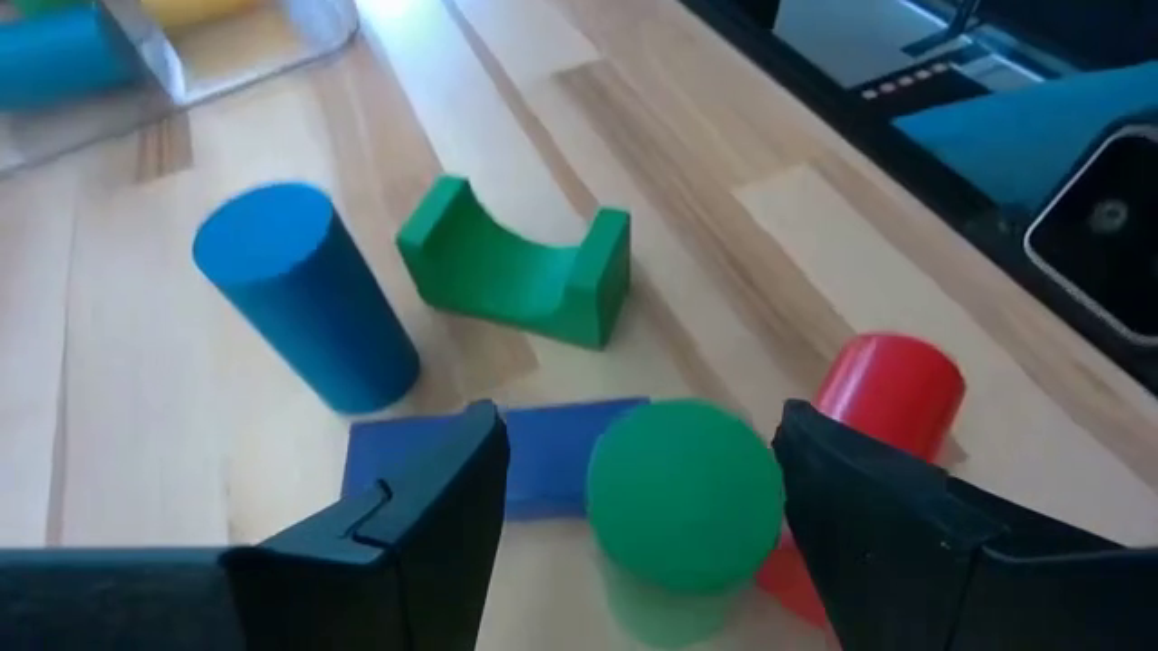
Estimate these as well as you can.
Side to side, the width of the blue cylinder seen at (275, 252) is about 3 cm.
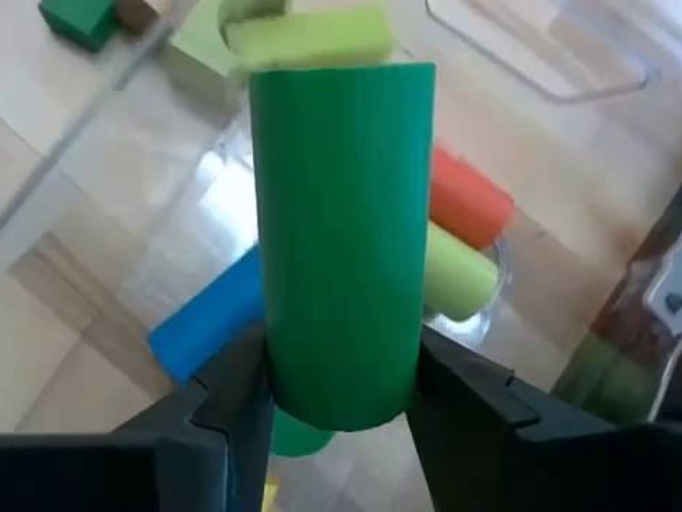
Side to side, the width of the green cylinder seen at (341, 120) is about 3 cm.
